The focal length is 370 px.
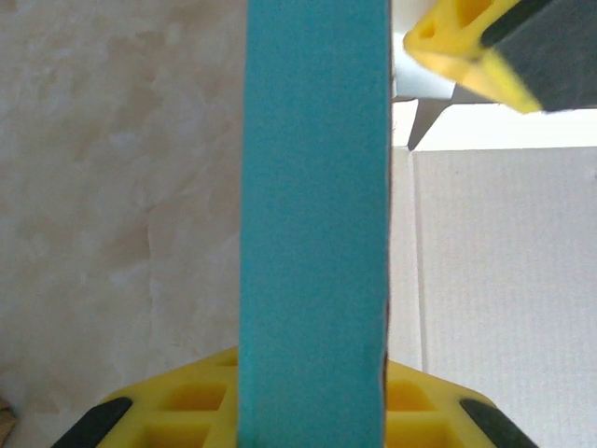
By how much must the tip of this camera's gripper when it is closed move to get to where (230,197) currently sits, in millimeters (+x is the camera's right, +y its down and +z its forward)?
(-37, -52, 122)

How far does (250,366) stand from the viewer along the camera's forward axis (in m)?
0.050

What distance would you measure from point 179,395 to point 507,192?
0.195m

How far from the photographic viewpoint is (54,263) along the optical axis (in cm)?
21.6

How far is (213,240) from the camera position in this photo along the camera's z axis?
0.211m

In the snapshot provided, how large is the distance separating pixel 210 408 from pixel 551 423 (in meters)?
0.185

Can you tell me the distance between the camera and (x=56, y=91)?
0.243 m

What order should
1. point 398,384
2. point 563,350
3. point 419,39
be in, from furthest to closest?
point 563,350, point 419,39, point 398,384

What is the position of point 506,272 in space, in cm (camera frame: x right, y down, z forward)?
(11.2, 2.3, 18.9)

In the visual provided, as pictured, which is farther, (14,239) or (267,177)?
(14,239)

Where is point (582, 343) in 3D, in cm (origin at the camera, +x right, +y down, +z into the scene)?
(14.5, 5.8, 18.2)

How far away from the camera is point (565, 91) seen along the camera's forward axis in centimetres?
8.7

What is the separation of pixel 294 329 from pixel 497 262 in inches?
6.98

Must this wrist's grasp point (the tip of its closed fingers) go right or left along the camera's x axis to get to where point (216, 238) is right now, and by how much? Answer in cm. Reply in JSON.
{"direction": "left", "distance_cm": 4.4}

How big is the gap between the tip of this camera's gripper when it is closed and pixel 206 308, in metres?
0.119

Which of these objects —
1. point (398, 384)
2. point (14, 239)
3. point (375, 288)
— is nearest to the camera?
point (375, 288)

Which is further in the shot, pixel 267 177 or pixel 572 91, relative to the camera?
pixel 572 91

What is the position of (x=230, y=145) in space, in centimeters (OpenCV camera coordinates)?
(-3.7, -5.0, 22.3)

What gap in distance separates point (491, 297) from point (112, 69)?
26.9cm

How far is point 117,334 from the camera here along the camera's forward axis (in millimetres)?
204

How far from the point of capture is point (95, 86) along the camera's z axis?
0.241 meters

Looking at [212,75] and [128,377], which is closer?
[128,377]

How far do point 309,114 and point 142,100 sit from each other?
0.218 metres

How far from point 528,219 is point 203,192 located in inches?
7.12

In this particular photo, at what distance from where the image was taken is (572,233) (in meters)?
0.191

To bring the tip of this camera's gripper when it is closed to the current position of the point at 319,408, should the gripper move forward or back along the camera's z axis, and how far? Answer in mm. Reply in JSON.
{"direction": "back", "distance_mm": 45}

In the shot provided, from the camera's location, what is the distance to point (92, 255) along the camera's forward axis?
0.706 feet
